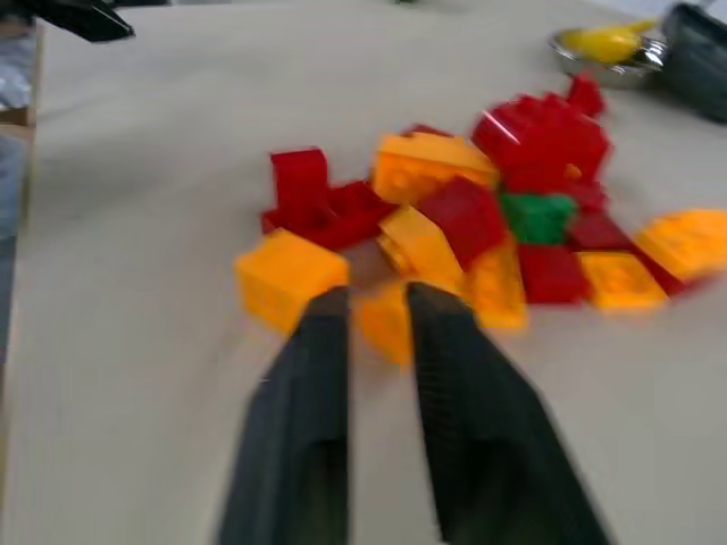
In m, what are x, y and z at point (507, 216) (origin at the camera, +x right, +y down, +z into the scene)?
(0.079, -0.029, 0.235)

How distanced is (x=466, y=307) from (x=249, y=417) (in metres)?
0.043

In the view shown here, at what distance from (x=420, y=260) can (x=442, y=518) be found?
5.16 inches

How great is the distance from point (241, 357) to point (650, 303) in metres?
0.195

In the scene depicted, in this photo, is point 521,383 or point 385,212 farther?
point 385,212

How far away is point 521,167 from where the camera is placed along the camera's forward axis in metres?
0.229

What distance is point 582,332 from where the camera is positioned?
209 millimetres

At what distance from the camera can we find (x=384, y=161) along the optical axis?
230 mm

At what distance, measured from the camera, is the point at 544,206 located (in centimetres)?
22.7

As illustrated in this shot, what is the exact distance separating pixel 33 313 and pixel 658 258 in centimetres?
29.4

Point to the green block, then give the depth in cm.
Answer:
(540, 216), 22.4 cm

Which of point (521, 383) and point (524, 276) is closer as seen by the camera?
point (521, 383)

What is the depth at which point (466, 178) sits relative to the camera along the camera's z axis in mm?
216

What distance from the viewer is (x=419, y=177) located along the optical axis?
0.232 m

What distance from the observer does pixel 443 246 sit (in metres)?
0.197

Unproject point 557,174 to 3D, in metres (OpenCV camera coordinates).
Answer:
(0.108, -0.053, 0.241)

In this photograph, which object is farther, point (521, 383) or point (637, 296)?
point (637, 296)

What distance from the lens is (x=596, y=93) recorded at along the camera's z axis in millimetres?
373
